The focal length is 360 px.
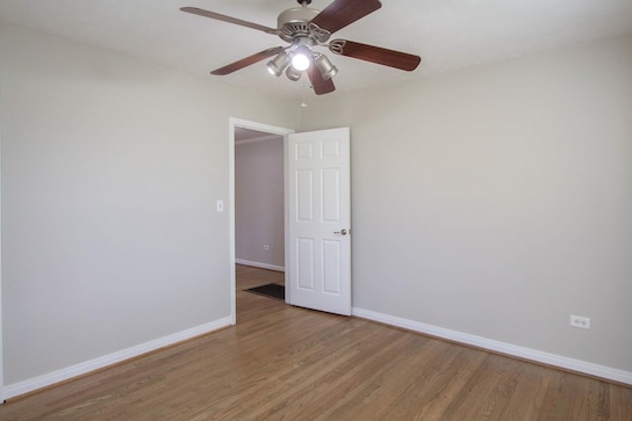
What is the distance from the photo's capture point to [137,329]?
3.14 m

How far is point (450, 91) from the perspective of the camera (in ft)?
10.6

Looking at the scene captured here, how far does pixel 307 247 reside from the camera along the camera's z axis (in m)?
4.27

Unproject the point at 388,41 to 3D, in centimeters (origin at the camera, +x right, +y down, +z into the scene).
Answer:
(53, -123, 256)

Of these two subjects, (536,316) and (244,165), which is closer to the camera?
(536,316)

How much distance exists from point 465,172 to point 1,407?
3.78m

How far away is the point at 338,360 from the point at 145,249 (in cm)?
187

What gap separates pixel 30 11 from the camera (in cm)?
228

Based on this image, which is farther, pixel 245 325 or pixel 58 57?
pixel 245 325

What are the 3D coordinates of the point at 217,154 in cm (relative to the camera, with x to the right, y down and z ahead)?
(-98, -56, 366)

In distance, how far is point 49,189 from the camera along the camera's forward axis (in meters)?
2.64

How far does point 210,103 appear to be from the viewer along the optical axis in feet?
11.7

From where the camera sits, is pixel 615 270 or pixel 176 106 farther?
pixel 176 106

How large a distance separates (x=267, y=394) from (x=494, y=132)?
2.70 m

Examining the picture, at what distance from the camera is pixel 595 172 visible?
2.55 meters

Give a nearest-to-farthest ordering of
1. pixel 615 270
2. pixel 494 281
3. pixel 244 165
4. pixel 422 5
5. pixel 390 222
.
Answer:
pixel 422 5
pixel 615 270
pixel 494 281
pixel 390 222
pixel 244 165

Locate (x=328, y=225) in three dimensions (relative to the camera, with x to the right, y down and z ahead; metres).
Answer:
(0.14, 0.17, 4.06)

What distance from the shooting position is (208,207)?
362cm

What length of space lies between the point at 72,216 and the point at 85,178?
0.30 m

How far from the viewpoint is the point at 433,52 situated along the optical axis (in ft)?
9.19

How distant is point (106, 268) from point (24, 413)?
3.28ft

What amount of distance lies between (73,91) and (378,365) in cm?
311

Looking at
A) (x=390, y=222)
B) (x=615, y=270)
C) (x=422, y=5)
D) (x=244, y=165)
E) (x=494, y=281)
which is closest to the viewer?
(x=422, y=5)
